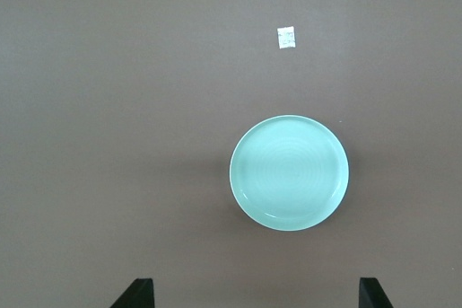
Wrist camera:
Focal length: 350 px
In image terms, the vertical direction the small white tag must move to reach the green plate at pixel (289, 163) is down.
As seen in the photo, from the gripper the green plate at pixel (289, 163) is off to the right.
To line up with the gripper, the small white tag should be shifted sideways, as seen in the image, to the left.
